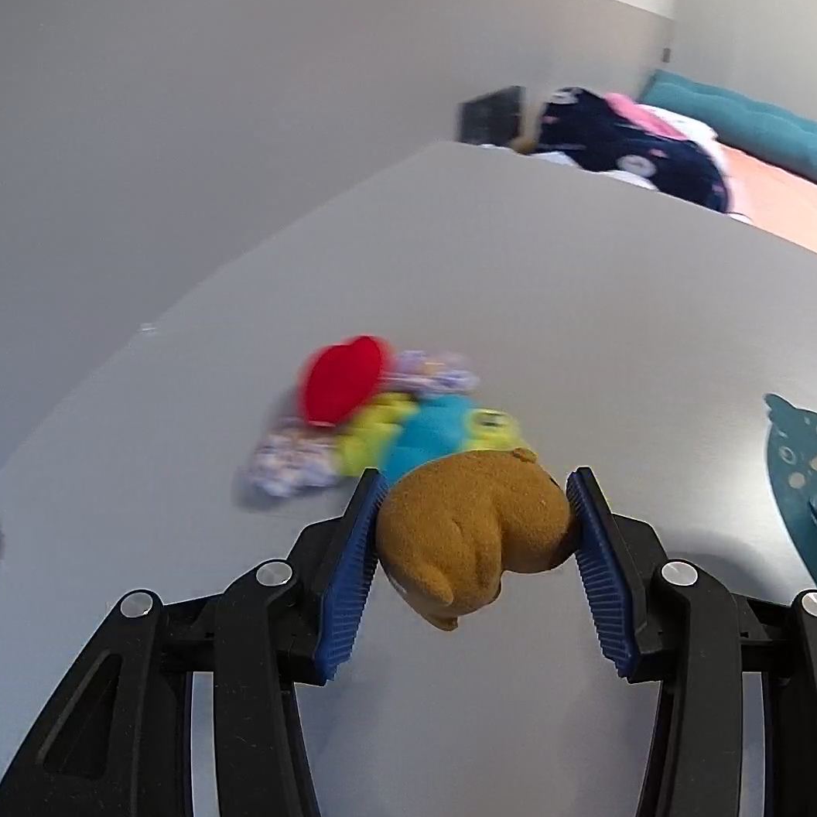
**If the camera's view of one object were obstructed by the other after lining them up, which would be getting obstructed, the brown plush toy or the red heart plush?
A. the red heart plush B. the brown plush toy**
A

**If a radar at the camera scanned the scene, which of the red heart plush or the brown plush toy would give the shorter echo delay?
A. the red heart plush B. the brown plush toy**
B

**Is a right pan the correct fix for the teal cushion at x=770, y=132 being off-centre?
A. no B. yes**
B

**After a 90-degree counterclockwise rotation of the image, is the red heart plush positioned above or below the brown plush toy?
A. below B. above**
A

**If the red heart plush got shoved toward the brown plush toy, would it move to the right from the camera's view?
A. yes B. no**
A

